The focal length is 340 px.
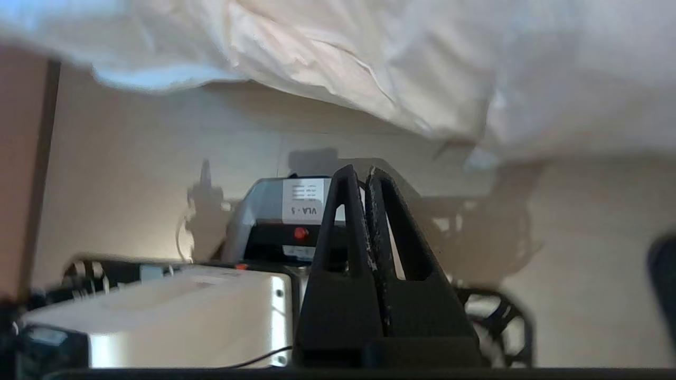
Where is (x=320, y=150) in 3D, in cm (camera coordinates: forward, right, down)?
(101.8, -5.6, -12.2)

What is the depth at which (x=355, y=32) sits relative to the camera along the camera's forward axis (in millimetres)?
423

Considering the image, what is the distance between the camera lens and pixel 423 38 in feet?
1.235

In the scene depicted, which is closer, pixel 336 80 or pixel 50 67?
pixel 336 80

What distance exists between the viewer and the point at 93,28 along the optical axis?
62.0 cm

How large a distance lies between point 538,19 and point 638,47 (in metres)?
0.083

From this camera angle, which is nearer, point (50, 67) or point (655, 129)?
point (655, 129)

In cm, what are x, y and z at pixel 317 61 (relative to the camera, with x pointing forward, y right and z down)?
(43.3, -2.8, -16.5)

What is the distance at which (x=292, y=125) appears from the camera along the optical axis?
105.8cm

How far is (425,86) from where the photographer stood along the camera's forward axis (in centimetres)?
42.7

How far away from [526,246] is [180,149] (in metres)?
1.152

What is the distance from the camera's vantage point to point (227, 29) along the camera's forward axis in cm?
41.4

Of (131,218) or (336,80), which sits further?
(131,218)

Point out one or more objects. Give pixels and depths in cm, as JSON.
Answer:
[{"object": "rumpled white puffy duvet", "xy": [369, 58], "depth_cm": 44.1}]

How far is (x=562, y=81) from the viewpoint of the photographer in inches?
12.87

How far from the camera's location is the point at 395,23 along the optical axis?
38.7 centimetres

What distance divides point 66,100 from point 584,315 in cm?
210.5

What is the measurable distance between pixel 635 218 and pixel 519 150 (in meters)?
0.528
